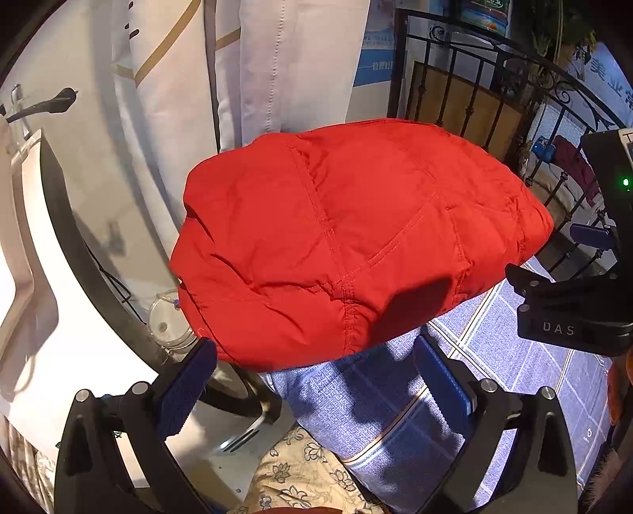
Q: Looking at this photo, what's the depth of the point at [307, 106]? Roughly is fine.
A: Close to 12 inches.
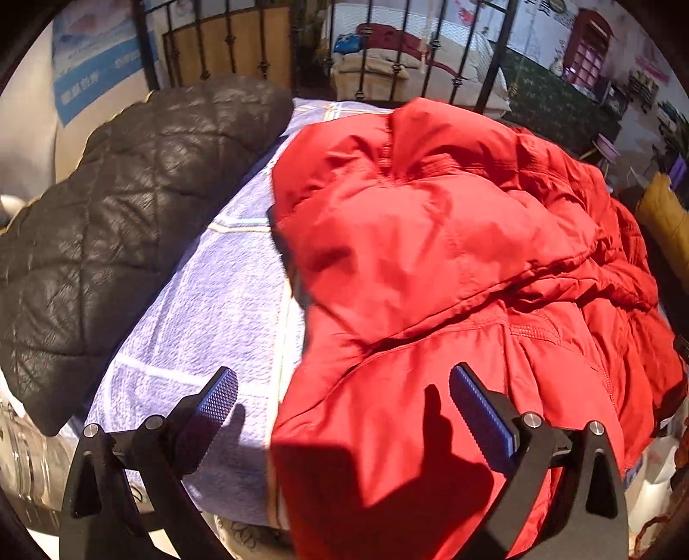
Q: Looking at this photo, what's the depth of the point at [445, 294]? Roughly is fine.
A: Close to 6 inches.
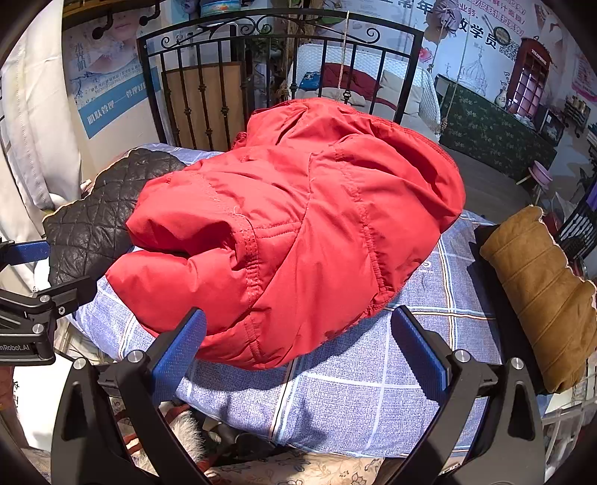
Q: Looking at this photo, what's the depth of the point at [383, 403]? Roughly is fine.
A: Close to 9 inches.
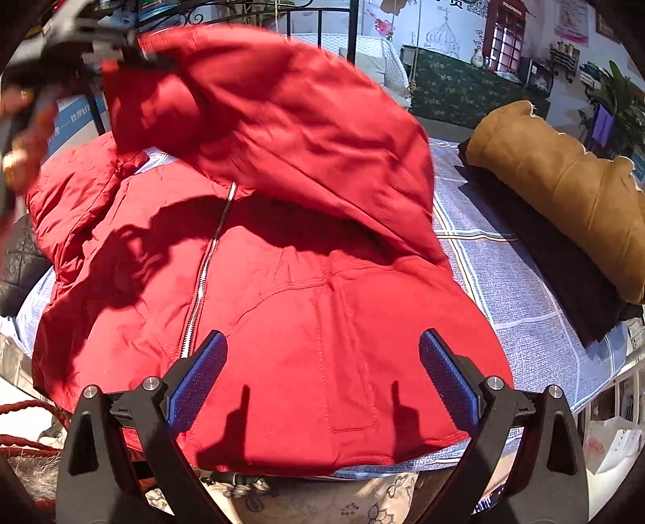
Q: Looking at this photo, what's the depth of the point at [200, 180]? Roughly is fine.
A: Close to 13 inches.
